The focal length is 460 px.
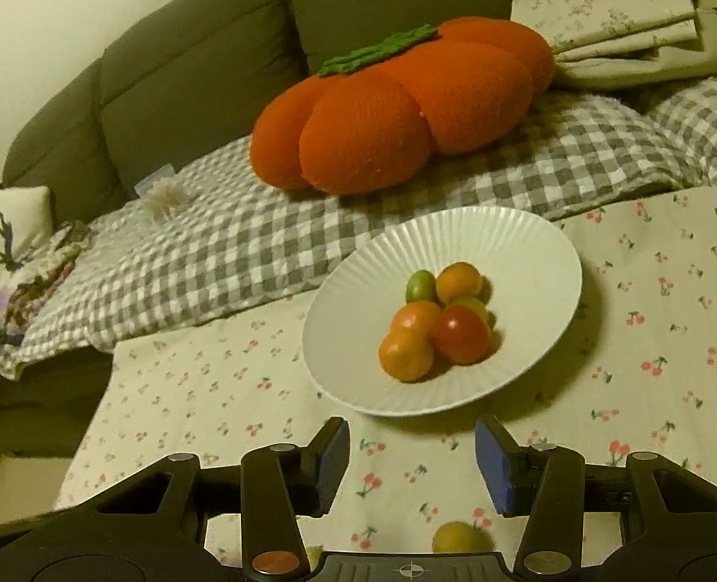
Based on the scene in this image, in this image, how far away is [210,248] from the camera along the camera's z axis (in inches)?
20.56

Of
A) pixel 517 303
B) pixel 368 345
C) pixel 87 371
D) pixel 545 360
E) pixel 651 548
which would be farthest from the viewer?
pixel 87 371

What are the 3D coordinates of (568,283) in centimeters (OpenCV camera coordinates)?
(13.7, -0.6, 28.4)

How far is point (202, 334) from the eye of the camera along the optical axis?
506mm

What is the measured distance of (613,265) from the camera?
325mm

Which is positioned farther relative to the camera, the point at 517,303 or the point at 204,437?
the point at 204,437

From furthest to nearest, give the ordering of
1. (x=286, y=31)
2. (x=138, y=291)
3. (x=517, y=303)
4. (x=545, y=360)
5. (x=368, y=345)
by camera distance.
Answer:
(x=286, y=31) > (x=138, y=291) > (x=368, y=345) > (x=517, y=303) > (x=545, y=360)

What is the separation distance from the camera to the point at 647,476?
6.9cm

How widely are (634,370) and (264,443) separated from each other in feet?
0.899

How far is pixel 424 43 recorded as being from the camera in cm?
43.7

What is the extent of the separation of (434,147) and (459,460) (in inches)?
10.83

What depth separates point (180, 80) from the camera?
0.928 metres

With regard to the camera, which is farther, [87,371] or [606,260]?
[87,371]

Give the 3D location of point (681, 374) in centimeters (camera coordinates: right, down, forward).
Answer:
(19.6, 5.0, 23.0)

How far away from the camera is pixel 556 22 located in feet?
1.689

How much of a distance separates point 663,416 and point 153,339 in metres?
0.533

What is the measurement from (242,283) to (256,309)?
3.2 cm

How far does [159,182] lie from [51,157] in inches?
28.62

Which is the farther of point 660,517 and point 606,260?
point 606,260

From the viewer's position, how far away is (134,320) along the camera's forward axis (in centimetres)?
55.2

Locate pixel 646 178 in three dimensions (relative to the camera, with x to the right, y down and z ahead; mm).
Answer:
(238, -99, 327)

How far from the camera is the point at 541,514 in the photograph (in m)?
0.065

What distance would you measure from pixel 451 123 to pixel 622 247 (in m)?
0.182
